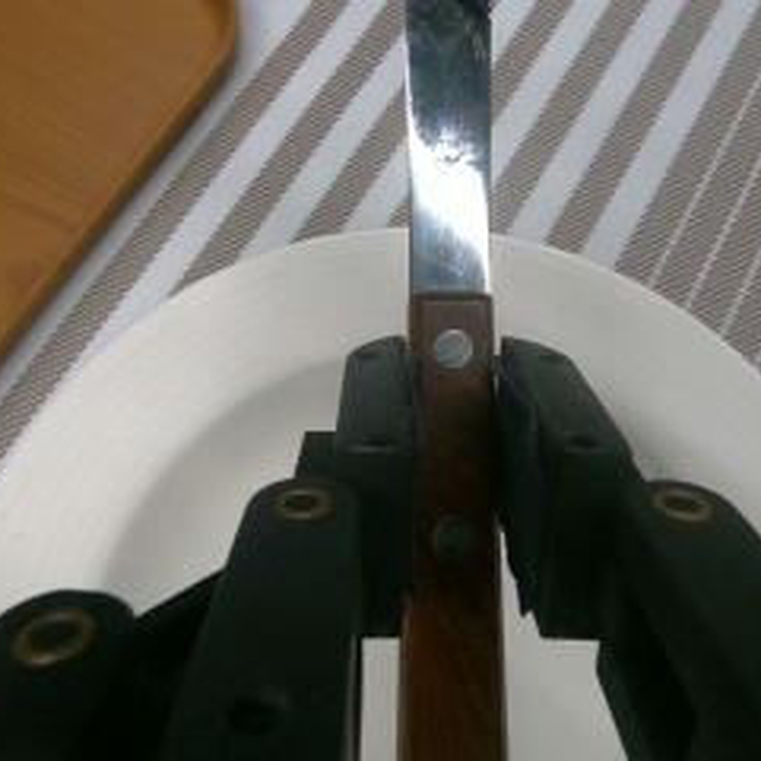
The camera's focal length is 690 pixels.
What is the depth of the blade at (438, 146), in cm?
10.9
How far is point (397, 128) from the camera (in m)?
0.224
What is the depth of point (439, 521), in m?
0.096
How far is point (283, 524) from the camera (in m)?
0.071
